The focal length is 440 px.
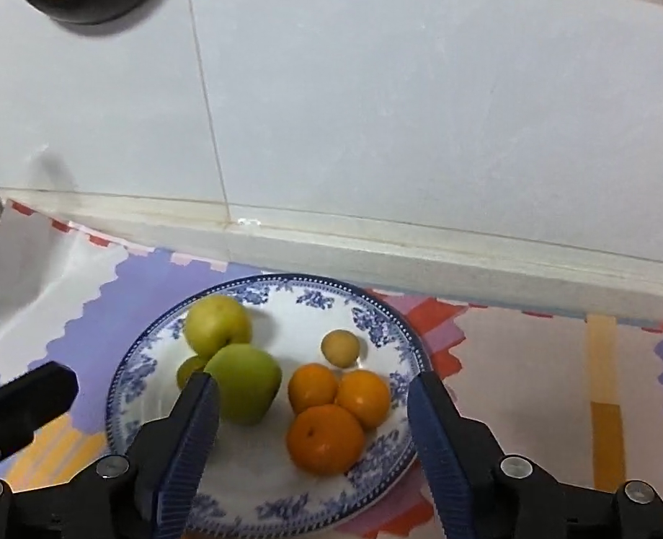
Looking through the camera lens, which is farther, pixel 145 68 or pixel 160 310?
pixel 160 310

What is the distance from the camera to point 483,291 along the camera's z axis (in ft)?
1.07

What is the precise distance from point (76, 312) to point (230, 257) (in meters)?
0.16

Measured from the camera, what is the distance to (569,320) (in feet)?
1.00

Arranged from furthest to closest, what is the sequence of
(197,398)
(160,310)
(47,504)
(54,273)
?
(54,273)
(160,310)
(197,398)
(47,504)

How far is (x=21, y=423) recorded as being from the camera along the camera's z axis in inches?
3.79

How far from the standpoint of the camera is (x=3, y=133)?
42.0 centimetres

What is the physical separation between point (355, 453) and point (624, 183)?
24.7 centimetres

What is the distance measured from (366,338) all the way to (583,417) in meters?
0.16

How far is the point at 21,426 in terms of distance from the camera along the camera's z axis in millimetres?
96

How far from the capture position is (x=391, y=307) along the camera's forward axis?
32.7 centimetres

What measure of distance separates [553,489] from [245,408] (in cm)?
20.4

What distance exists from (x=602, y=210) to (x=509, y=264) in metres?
0.08

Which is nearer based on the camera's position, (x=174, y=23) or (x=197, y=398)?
(x=197, y=398)

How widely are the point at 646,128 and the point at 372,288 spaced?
9.51 inches

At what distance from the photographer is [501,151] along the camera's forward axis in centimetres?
27.4

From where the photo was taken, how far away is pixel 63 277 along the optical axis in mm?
406

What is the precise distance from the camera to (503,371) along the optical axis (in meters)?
0.29

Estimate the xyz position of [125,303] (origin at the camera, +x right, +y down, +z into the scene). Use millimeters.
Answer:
(-185, 31, 370)

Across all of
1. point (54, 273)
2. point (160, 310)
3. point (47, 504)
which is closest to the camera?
point (47, 504)

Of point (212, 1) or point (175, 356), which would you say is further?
point (175, 356)

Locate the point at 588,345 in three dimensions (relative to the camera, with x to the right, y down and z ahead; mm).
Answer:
(192, 57, 289)

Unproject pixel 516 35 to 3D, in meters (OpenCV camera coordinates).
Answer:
(0.113, -0.140, 0.225)
